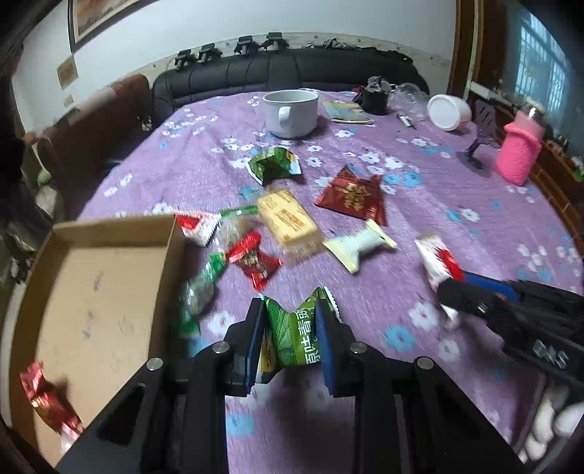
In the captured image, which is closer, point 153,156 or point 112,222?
point 112,222

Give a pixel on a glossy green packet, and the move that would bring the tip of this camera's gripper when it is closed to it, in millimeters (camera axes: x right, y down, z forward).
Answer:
[292,335], offset (2, 13, -17)

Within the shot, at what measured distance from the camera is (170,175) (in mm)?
268

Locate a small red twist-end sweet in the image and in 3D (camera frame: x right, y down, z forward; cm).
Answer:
(254, 260), at (-2.6, 1.0, 16.2)

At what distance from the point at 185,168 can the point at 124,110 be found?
138.4 cm

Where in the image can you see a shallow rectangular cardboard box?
[95, 291]

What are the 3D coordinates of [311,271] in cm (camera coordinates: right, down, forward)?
(1.7, 1.9, 17.7)

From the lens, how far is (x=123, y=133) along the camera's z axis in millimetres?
1017

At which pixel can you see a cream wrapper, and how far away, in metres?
(360, 246), 0.170 metres

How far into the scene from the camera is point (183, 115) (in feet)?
1.452

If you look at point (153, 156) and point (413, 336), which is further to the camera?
point (153, 156)

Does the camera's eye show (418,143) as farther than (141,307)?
Yes

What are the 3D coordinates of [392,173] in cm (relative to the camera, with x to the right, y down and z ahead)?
(12.7, -9.1, 24.7)

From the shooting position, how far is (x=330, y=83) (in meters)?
1.057

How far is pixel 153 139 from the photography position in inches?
14.36

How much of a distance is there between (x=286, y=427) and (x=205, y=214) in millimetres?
200

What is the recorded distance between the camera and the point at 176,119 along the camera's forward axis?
1.403ft

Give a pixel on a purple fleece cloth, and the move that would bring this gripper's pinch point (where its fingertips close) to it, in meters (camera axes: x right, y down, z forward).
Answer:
(420, 226), offset (0.132, -0.056, 0.069)

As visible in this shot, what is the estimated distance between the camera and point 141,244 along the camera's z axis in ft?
0.625

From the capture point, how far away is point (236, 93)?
1090mm

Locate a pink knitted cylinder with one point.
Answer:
[518, 153]

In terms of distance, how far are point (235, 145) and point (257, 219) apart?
0.164 m

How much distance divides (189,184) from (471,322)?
1.091ft
